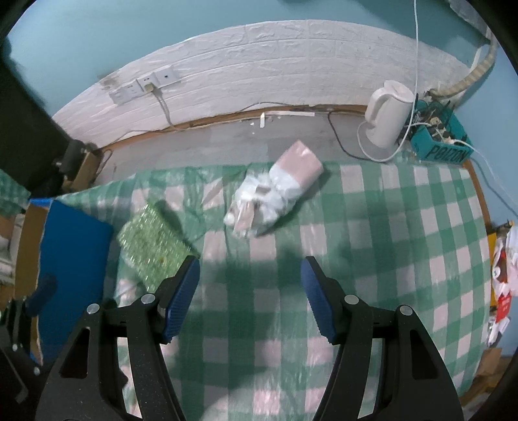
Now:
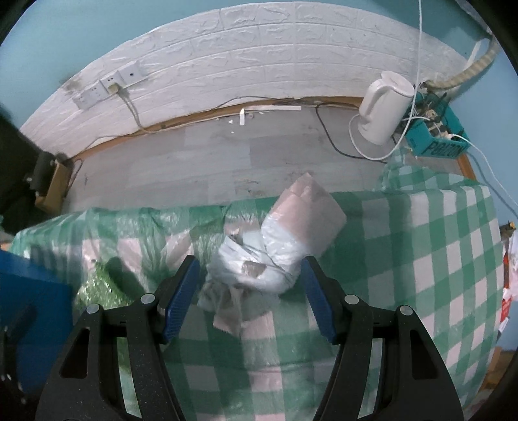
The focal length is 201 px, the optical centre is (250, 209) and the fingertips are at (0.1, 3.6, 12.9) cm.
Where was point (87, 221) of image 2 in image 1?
[138, 177]
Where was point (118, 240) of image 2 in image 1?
[166, 188]
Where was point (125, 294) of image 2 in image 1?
[168, 222]
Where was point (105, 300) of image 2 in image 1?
[148, 229]
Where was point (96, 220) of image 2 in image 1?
[148, 175]
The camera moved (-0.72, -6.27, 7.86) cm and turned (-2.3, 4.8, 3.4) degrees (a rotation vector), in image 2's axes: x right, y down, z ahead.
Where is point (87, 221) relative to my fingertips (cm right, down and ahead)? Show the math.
Match in image 1: (138, 177)
Lens distortion: too large to triangulate
Depth by eye: about 17.5 cm
Right of the camera: about -18.9 cm
Down from the camera: about 1.3 cm
From the fingertips = (right, down, depth) - fingertips = (-18.9, 1.3, 17.5) - (0.1, 3.6, 12.9) = (-19.0, -2.3, 4.6) cm
Between the fingers? no
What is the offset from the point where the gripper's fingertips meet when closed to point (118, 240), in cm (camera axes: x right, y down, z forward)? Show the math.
Match in image 1: (166, 188)
Lens distortion: too large to triangulate
Depth by eye: about 16.7 cm
Right of the camera: about -13.1 cm
Down from the camera: about 3.0 cm
From the fingertips = (right, down, depth) - fingertips = (-13.1, 3.0, 16.7) - (0.1, 3.6, 12.9) = (-13.2, -0.6, 3.8) cm
Between the fingers? no
